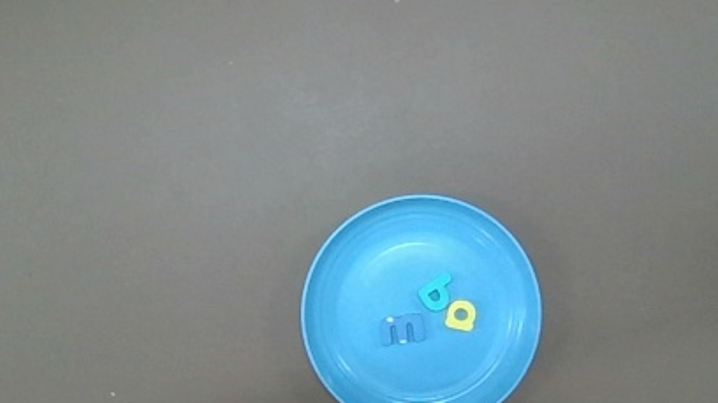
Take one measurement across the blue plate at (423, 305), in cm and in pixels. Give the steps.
True span ≈ 19.7 cm
Edges: (301, 314), (541, 314)
Span in pixels = 541 - 301 = 240 px
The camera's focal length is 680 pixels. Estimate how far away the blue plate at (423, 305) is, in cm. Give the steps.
Depth = focal length * true span / span in pixels = 680 * 19.7 / 240 = 55.8 cm
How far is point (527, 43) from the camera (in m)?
0.574
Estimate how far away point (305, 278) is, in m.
0.584
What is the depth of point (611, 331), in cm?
58.3
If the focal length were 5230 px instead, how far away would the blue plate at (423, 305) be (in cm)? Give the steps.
Depth = focal length * true span / span in pixels = 5230 * 19.7 / 240 = 429.3 cm
